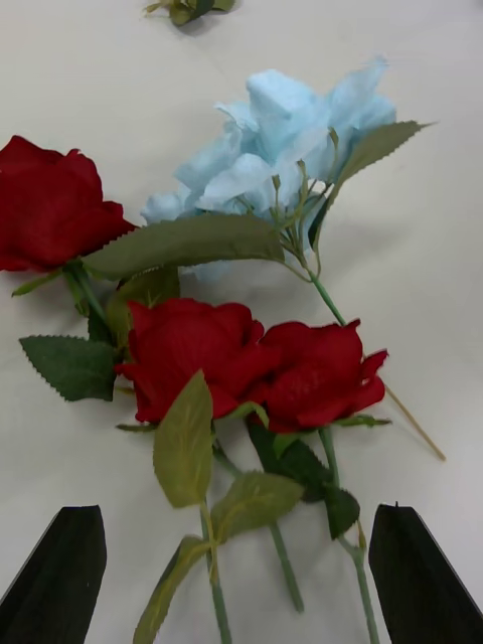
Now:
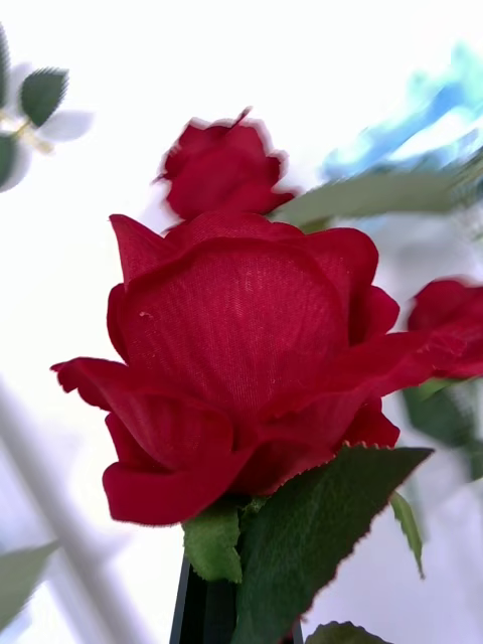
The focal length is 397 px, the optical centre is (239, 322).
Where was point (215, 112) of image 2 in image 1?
hidden
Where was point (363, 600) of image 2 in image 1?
out of view
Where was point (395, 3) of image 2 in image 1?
[223, 59]
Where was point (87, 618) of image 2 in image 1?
out of view
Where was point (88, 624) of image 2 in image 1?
out of view
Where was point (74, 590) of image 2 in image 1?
out of view
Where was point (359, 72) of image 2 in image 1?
[192, 119]
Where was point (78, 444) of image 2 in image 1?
out of view
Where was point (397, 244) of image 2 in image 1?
[243, 288]
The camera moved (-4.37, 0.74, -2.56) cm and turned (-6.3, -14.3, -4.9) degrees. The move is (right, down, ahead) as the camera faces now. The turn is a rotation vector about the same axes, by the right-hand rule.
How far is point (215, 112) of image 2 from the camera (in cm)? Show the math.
Same point in image 1: hidden, so can't triangulate
Estimated depth ≈ 30.1 cm
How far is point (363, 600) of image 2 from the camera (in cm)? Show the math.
Same point in image 1: out of view, so can't triangulate
Estimated depth ≈ 25.3 cm
